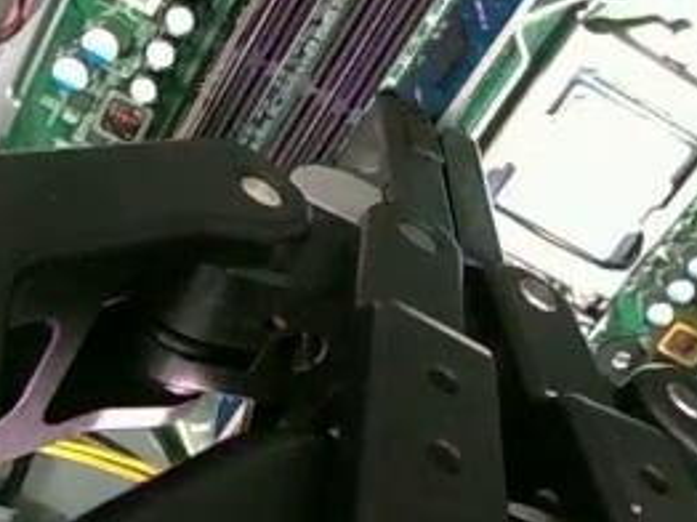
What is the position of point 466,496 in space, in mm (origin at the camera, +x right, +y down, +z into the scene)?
(9, 18, 80)

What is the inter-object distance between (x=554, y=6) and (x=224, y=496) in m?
0.166

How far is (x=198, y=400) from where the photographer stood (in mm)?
112

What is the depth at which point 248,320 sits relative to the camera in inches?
4.30

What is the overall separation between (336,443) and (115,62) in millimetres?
164

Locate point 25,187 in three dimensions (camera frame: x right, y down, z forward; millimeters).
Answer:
(-29, -7, 94)

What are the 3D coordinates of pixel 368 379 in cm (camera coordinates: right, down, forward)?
(0.2, 1.0, 8.7)

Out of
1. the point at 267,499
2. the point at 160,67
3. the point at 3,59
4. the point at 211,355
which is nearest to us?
the point at 267,499

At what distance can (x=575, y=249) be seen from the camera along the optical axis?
0.799 ft

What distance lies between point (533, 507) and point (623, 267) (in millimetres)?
155

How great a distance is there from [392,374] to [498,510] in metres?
0.015

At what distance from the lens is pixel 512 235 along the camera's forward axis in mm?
243

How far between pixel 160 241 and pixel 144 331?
0.047 feet

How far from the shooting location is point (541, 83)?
226 mm

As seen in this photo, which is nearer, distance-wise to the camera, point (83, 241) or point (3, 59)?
point (83, 241)

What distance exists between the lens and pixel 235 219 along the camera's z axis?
0.350ft

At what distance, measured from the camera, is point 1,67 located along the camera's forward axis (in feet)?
0.798

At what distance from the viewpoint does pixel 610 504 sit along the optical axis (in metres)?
0.088

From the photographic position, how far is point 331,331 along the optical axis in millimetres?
111

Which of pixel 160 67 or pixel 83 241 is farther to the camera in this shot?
pixel 160 67

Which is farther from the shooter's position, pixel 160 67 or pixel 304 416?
pixel 160 67

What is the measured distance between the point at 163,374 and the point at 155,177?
0.020m

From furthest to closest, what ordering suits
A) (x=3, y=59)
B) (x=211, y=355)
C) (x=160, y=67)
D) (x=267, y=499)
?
(x=3, y=59), (x=160, y=67), (x=211, y=355), (x=267, y=499)
